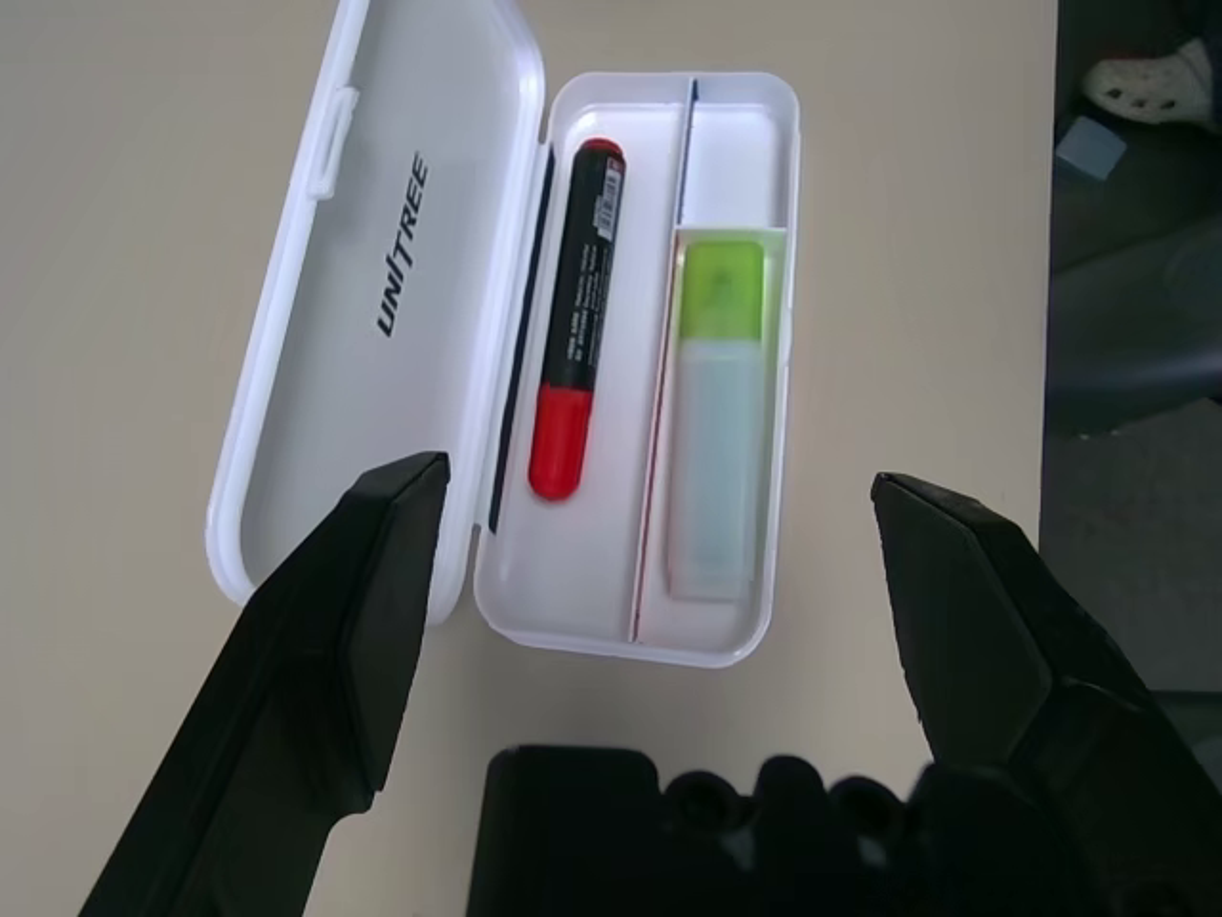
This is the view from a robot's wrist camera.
Q: Suppose the right side of the image were blacked out. Would the lid be hidden?
A: no
Q: If the case at (405, 304) were pushed to the left in the image, would it end up nearer the photo's centre?
A: no
